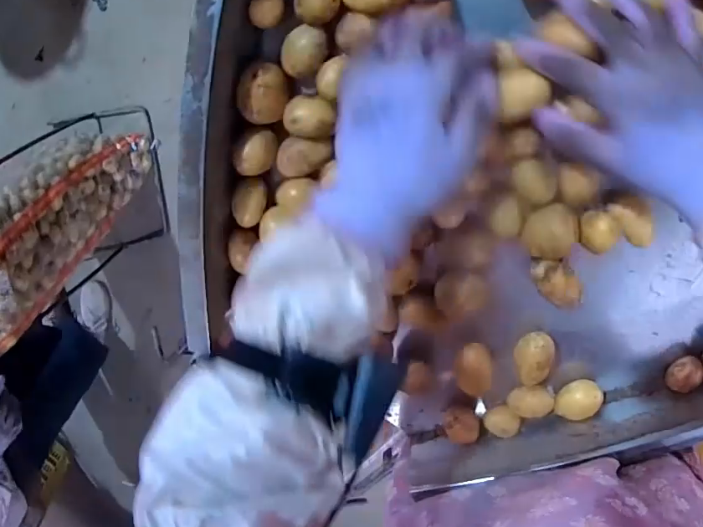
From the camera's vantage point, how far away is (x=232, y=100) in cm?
39.2

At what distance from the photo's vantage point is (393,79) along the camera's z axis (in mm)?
314

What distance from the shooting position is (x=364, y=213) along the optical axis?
1.016 ft

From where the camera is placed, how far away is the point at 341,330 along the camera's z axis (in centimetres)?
29.5

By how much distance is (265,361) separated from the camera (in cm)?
28.7

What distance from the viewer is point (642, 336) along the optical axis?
1.458ft

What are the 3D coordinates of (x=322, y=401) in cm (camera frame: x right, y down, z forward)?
(-1.9, 7.9, 29.5)

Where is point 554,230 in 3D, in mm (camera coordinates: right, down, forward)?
(160, -27, 385)

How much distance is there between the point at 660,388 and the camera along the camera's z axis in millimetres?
468

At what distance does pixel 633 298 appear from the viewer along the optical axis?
429 mm

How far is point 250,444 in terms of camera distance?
0.850ft
